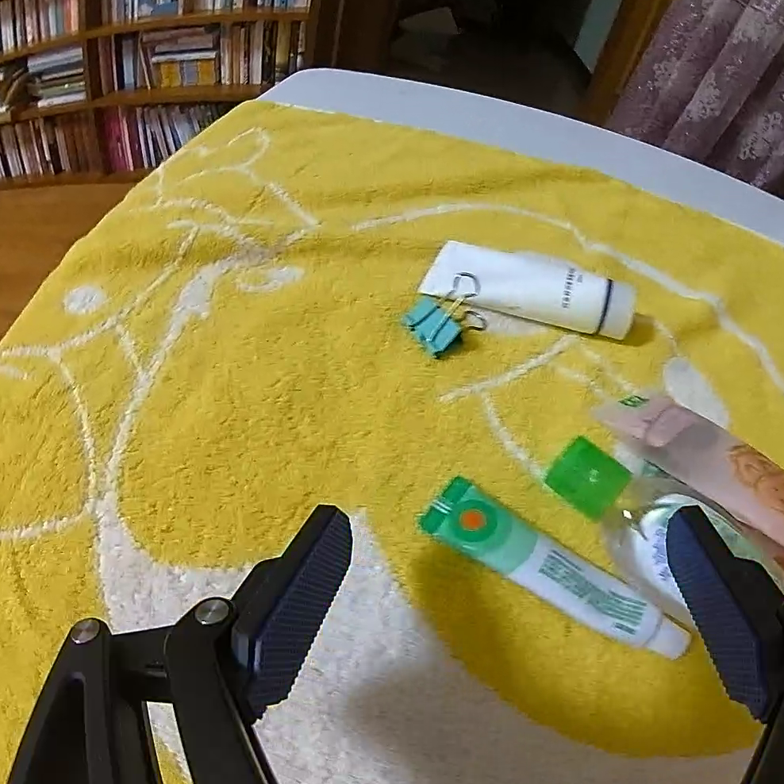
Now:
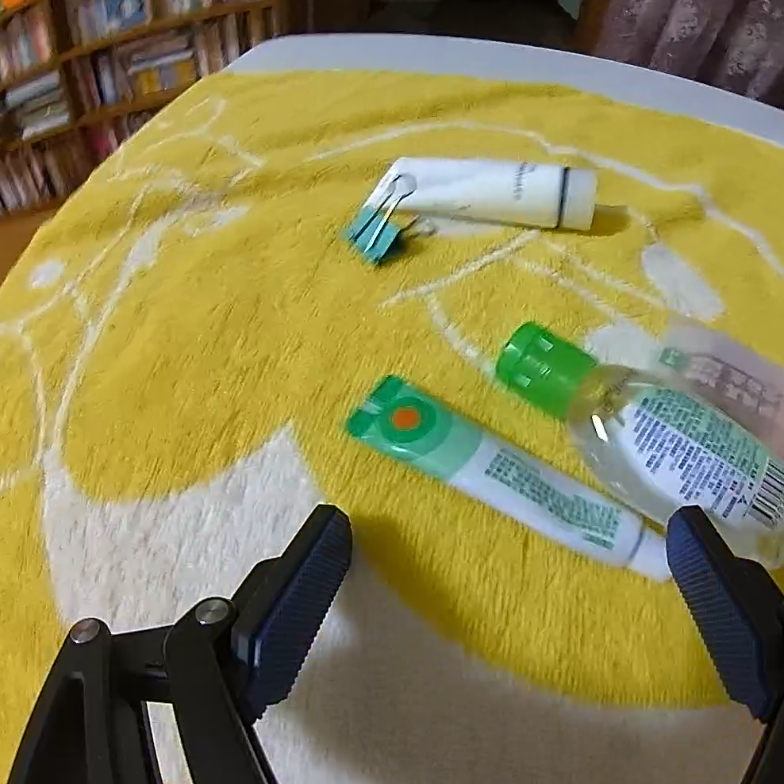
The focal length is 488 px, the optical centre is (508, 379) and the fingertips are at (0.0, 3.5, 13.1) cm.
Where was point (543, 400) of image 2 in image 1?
[585, 506]
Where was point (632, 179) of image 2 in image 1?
[658, 285]
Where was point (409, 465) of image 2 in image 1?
[475, 560]
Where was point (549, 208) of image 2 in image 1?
[591, 317]
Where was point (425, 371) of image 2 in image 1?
[482, 471]
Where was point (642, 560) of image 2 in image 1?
[659, 642]
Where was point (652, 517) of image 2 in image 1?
[668, 611]
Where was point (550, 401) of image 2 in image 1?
[591, 508]
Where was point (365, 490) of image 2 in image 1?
[433, 577]
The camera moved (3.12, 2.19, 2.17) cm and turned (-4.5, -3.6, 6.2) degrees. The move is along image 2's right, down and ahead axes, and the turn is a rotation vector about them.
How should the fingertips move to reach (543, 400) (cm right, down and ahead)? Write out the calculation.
Match in image 1: (585, 506)
Lens distortion: small
Without the rotation = (585, 506) rotated by (4.5, 3.6, -6.2) degrees = (626, 457)
Shift in x = 626 - 543 = 83 px
Pixels from centre = 626 - 508 = 118 px
Depth = (focal length * move right - pixels from centre * move ahead) / shift = (488 * 3.12 - 118 * 2.17) / 83 = (1522.56 - 256.06) / 83 = 1266.5 / 83 = 15.3 cm
Right of the camera = (x - centre x) * depth / focal length = (543 - 508) * 15.3 / 488 = 1.1 cm
Down from the camera = (y - centre y) * depth / focal length = (400 - 379) * 15.3 / 488 = 0.7 cm
Offset = (right, down, depth) - fingertips = (1.1, 0.7, 15.3) - (0.0, 3.5, 13.1) = (1.1, -2.8, 2.2) cm
Would closing now pinch that exact spot? no
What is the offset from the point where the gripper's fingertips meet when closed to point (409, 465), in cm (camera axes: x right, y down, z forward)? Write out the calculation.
Match in image 1: (475, 560)
Lens distortion: small
Without the rotation = (475, 560) rotated by (4.5, 3.6, -6.2) degrees = (523, 518)
Shift in x = 523 - 409 = 114 px
Pixels from centre = 523 - 508 = 15 px
Depth = (focal length * move right - pixels from centre * move ahead) / shift = (488 * 3.12 - 15 * 2.17) / 114 = (1522.56 - 32.55) / 114 = 1490.01 / 114 = 13.1 cm
Right of the camera = (x - centre x) * depth / focal length = (409 - 508) * 13.1 / 488 = -2.7 cm
Down from the camera = (y - centre y) * depth / focal length = (465 - 379) * 13.1 / 488 = 2.3 cm
Offset = (right, down, depth) - fingertips = (-2.7, 2.3, 13.1) - (0.0, 3.5, 13.1) = (-2.7, -1.2, 0.0) cm
Would closing now pinch that exact spot? maybe
